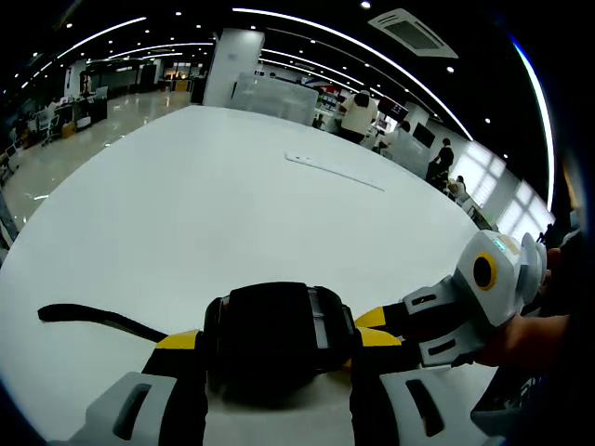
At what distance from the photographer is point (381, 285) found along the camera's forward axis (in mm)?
220

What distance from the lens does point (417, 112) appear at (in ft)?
14.040

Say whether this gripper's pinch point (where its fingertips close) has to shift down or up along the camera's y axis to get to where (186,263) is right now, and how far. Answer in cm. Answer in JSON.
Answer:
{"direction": "up", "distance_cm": 3.2}

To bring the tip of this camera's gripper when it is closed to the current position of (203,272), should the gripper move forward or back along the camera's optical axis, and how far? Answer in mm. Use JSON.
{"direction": "forward", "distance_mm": 55}

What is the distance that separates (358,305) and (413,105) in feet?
22.890

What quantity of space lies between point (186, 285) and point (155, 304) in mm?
34

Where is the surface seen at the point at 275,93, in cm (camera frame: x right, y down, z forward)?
(-5.9, -76.5, 86.4)

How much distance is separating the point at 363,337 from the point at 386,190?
1.531 ft

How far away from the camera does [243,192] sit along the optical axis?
27.5 centimetres

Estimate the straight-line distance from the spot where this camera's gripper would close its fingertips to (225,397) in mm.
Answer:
76

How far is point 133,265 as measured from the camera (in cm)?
14.8

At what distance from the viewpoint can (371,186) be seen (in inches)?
17.54

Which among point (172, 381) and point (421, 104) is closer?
point (172, 381)

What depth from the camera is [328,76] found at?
4262 mm

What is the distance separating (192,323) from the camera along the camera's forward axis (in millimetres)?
135

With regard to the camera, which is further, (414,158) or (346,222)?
(414,158)

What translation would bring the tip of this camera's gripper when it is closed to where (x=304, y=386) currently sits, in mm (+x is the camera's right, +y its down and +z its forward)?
(10, 59, 6)

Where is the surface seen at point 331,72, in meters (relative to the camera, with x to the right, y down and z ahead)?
(1.285, -4.659, 4.135)

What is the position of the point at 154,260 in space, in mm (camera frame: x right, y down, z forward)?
(-128, 25, 161)

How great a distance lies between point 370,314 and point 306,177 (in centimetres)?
27.8

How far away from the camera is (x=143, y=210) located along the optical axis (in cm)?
19.8

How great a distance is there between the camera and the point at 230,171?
0.310 meters

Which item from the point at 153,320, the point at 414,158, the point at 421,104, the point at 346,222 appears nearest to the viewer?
the point at 153,320

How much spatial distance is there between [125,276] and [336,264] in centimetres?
22.7

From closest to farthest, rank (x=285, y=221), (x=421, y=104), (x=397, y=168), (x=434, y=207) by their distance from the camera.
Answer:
(x=285, y=221) → (x=434, y=207) → (x=397, y=168) → (x=421, y=104)

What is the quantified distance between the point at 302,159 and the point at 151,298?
405mm
